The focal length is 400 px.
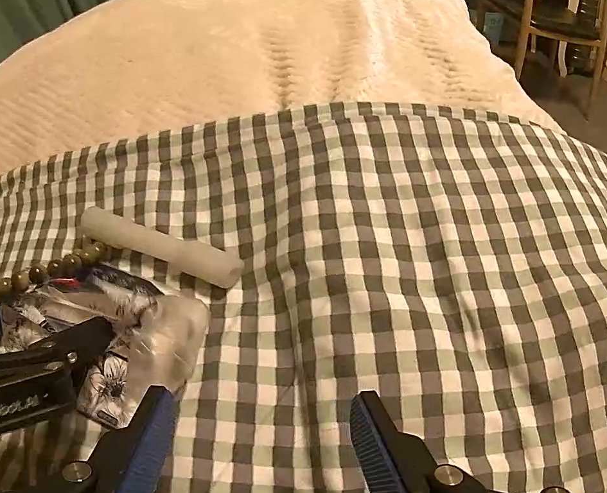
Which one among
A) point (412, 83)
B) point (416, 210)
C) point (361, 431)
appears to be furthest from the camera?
point (412, 83)

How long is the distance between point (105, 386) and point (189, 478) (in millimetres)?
61

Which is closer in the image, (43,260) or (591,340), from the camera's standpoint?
(591,340)

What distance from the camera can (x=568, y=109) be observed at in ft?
4.79

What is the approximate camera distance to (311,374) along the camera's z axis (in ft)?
0.56

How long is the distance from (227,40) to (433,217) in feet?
0.90

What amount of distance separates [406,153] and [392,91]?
86 mm

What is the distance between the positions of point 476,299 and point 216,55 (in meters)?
0.31

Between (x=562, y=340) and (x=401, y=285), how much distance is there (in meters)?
0.08

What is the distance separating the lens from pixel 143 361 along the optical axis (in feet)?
0.53

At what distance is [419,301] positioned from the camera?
18.0 cm

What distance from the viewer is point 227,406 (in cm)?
16.7

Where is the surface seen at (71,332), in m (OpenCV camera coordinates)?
(-0.106, 0.037, 0.156)

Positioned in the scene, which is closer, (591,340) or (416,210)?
(591,340)

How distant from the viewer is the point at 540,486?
0.12 meters

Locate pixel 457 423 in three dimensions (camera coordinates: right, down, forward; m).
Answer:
(0.067, 0.072, 0.146)

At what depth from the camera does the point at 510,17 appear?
122.0cm

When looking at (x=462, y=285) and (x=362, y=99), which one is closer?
(x=462, y=285)

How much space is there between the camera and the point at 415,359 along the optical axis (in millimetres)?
162

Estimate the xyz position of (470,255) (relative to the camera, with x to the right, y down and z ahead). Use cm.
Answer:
(8.5, 0.3, 18.9)

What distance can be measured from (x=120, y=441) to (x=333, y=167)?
18.4 centimetres

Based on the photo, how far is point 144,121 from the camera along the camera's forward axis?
0.30 metres

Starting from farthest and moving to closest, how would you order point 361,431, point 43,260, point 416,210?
point 43,260 → point 416,210 → point 361,431
